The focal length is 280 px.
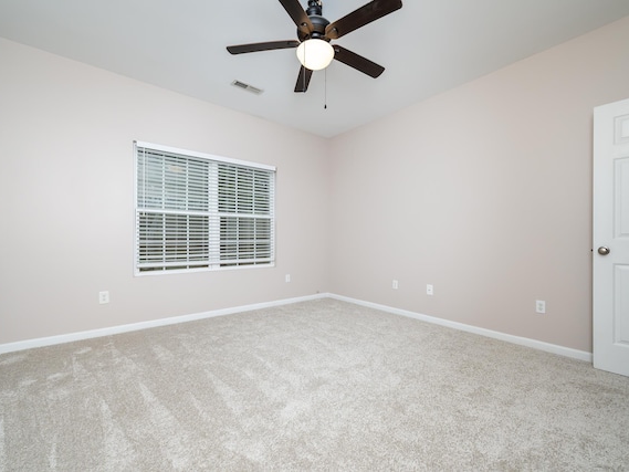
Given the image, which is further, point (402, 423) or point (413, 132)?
point (413, 132)

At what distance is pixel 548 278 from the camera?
2.53 metres

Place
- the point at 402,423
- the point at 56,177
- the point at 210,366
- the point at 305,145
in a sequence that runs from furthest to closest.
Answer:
the point at 305,145
the point at 56,177
the point at 210,366
the point at 402,423

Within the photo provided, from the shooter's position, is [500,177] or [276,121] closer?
[500,177]

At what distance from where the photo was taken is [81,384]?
1975 millimetres

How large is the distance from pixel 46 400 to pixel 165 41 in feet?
9.35

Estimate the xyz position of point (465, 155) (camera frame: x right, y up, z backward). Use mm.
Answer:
(1682, 894, -3097)

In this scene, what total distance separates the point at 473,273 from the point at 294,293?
254 cm

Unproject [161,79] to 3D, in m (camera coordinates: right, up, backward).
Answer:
(-1.66, 1.71, -3.12)

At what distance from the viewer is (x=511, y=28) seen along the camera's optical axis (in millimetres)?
2265

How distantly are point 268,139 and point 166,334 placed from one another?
2.87 m

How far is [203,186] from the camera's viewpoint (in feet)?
12.0

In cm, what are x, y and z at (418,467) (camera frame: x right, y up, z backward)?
(46, -102, -124)

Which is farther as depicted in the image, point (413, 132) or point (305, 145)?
point (305, 145)

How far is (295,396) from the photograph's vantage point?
5.93ft

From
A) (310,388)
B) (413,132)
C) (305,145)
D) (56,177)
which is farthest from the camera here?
(305,145)

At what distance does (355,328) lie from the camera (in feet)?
10.3

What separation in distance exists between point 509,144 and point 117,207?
4087 mm

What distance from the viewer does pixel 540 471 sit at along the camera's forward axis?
1214mm

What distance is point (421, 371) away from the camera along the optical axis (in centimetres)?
213

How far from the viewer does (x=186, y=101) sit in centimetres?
347

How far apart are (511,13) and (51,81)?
4039mm

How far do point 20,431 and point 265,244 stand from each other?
3.00 meters
